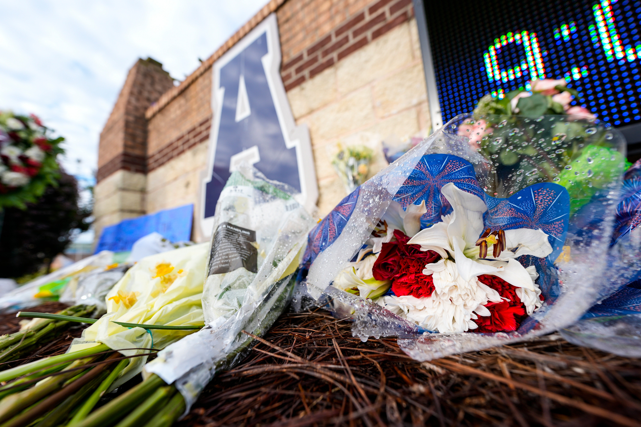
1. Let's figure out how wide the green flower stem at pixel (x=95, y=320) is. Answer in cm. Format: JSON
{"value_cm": 0.6}
